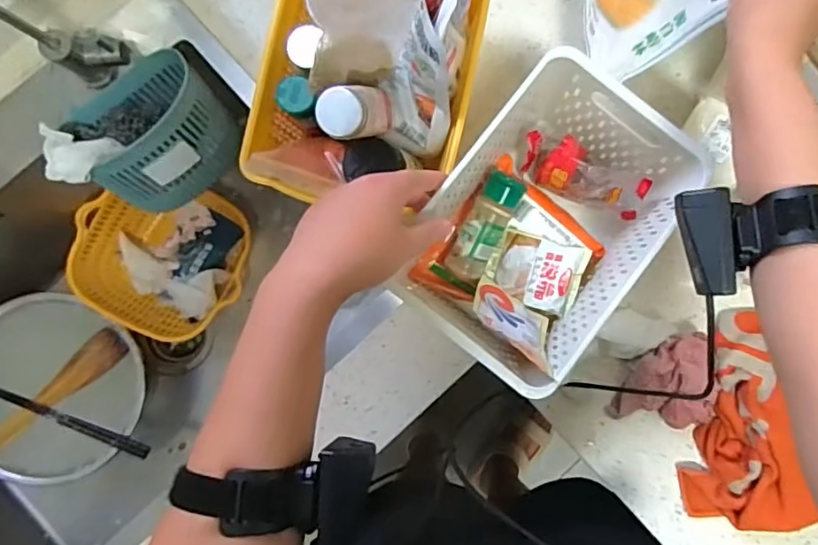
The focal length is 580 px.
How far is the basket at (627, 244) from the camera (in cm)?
56.0
